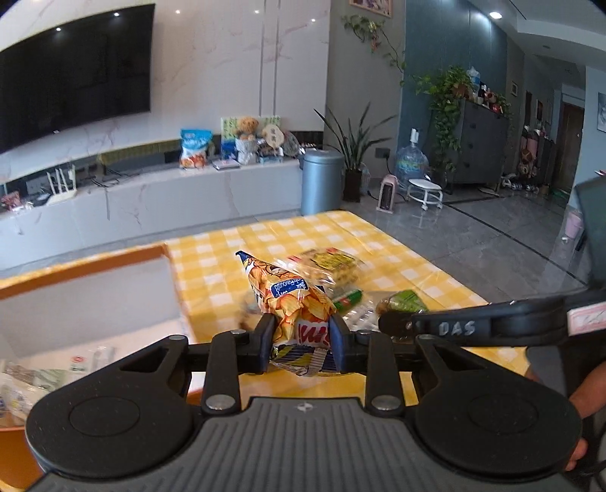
Q1. Quick one: depth of the spot at pixel <352, 24>? I need it in metres. No need to be exact.
A1. 1.6 m

Q2. Which would the camera see as farther away: the spot at pixel <509, 288> or the spot at pixel <142, 367>?
A2. the spot at pixel <509, 288>

Q3. For this image, is the camera closer to the spot at pixel <175, 235> or not, when compared with the spot at pixel <504, 53>?
A3. yep

Q4. How far is the spot at pixel <175, 235> from the spot at pixel <509, 288>? I need it in metres. No need to be exact.
A4. 1.8 m

Q5. depth of the spot at pixel <424, 187>
I need it in metres. No need to be exact.
A5. 1.9 m

